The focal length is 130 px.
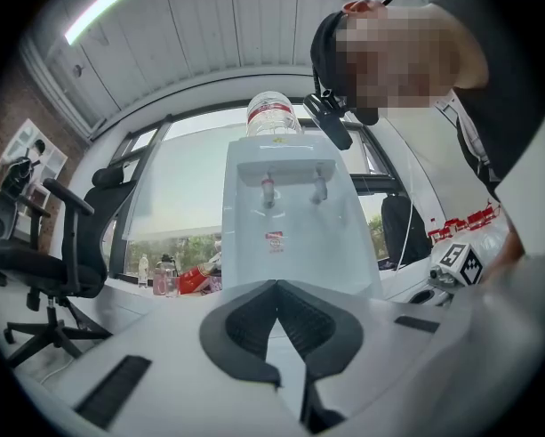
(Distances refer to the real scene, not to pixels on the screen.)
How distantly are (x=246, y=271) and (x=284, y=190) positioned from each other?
192 millimetres

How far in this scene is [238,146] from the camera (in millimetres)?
307

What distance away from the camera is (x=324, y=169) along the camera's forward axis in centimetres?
30.0

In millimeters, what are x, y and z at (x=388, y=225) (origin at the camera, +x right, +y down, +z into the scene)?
(779, 51, 727)

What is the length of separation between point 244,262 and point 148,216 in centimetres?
126.8

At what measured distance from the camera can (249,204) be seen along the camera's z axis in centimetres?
28.5

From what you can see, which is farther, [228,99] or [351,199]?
[228,99]

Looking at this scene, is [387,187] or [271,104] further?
[387,187]

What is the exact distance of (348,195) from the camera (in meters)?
0.268

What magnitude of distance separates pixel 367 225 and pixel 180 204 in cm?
121.7

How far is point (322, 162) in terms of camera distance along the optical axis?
295 millimetres

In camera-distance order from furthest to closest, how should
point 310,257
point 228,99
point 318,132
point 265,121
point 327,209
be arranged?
point 228,99
point 318,132
point 265,121
point 327,209
point 310,257

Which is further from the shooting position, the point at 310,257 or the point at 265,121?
the point at 265,121

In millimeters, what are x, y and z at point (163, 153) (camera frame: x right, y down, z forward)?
(-1269, -747, 1204)

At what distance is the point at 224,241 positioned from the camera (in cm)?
22.9

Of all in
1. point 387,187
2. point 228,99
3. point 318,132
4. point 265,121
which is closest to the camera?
point 265,121

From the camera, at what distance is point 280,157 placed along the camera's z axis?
29.1cm

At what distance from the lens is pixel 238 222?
0.826ft

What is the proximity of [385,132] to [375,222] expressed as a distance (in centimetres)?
94.7

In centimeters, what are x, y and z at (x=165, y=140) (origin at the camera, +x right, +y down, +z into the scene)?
(-136.7, -99.6, 129.4)

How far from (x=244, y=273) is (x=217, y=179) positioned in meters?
1.010

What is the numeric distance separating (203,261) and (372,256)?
91.1 centimetres

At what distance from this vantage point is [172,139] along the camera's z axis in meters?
1.285
